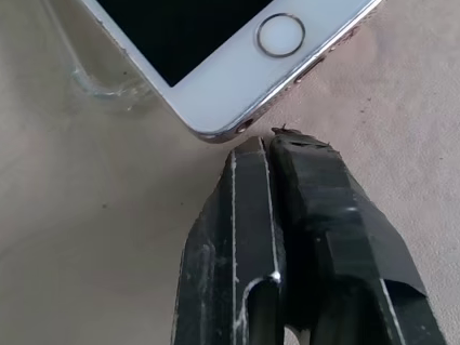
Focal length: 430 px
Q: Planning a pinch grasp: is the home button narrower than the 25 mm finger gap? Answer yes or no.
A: yes
